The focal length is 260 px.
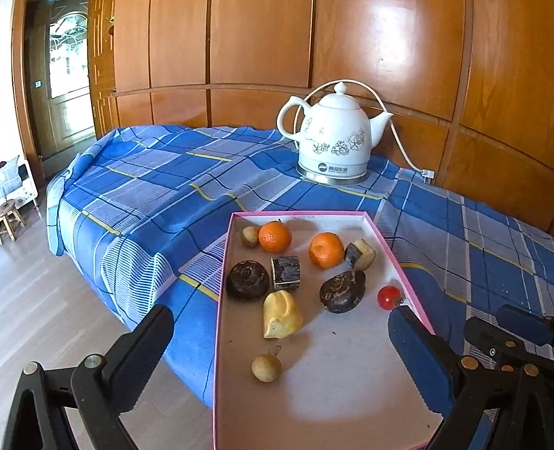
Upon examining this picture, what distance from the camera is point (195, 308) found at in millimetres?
249

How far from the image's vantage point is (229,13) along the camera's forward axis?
597 millimetres

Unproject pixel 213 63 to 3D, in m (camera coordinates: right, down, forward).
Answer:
(-0.213, -0.542, 0.724)

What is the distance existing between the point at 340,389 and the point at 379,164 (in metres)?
0.56

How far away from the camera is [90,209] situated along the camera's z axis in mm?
403

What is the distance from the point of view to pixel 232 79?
72.4 cm

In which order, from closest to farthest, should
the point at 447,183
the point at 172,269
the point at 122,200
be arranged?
the point at 172,269, the point at 122,200, the point at 447,183

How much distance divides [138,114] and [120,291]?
108.8 cm

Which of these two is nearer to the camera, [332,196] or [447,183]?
[332,196]

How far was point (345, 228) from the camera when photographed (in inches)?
14.16

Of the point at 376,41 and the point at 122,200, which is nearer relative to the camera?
the point at 122,200

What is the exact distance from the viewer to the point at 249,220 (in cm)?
34.3

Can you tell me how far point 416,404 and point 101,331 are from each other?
98.6 cm

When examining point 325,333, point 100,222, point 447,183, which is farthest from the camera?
point 447,183

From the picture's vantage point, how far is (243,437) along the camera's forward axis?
14.1cm

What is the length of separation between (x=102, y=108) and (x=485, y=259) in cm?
284.6

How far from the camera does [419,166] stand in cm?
57.0

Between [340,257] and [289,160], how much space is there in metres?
0.35

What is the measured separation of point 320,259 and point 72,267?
128.3cm

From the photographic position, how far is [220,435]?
0.13m

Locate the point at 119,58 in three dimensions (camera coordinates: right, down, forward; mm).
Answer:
(-816, -865, 935)

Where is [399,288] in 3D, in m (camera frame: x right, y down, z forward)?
(0.132, 0.068, 0.249)
